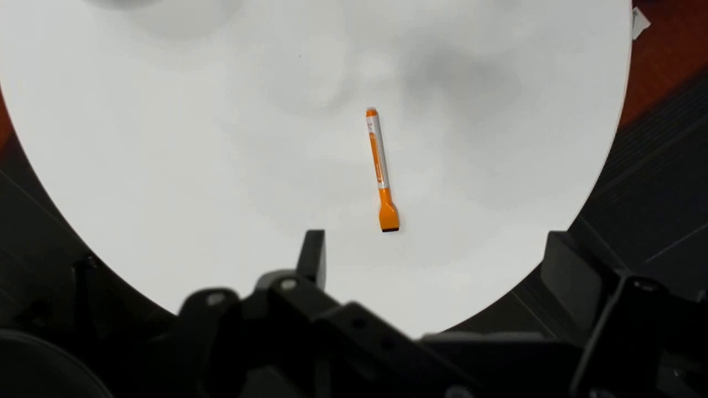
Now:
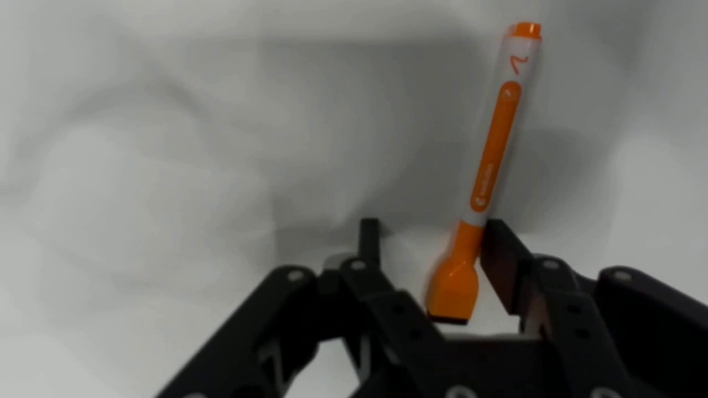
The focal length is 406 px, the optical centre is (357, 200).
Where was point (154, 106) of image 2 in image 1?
[244, 157]
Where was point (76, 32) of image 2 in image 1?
[217, 135]
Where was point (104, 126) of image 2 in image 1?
[229, 166]
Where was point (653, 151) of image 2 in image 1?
[445, 145]
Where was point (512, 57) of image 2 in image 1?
[366, 119]
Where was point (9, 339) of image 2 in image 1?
[205, 253]
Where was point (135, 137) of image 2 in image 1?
[239, 168]
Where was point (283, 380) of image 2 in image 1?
on the gripper
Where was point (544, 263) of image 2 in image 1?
on the gripper
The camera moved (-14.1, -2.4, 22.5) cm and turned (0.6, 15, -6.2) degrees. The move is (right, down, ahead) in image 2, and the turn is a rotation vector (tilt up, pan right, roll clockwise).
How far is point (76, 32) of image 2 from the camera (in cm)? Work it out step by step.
In image 1: (217, 135)
Lens distortion: small
Corrected for the turn = (217, 135) rotated by (-0.6, -15, 6.2) degrees = (93, 108)
Disparity in y = 108 - 32 = 76 px
Pixels from centre = 108 - 200 = -92 px
Depth = (focal length · move down - pixels from centre · move ahead) / disparity = (406 · (-2.4) - (-92) · 22.5) / 76 = (-974.4 - (-2070)) / 76 = 1095.6 / 76 = 14.4 cm
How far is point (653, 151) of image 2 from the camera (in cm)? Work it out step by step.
In image 1: (445, 145)
Lens distortion: small
Corrected for the turn = (445, 145) rotated by (-0.6, -15, 6.2) degrees = (343, 154)
Disparity in x = 343 - 653 = -310 px
Pixels from centre = 343 - 357 = -14 px
Depth = (focal length · move right - pixels from centre · move ahead) / disparity = (406 · (-14.1) - (-14) · 22.5) / (-310) = (-5724.6 - (-315)) / (-310) = -5409.6 / (-310) = 17.5 cm
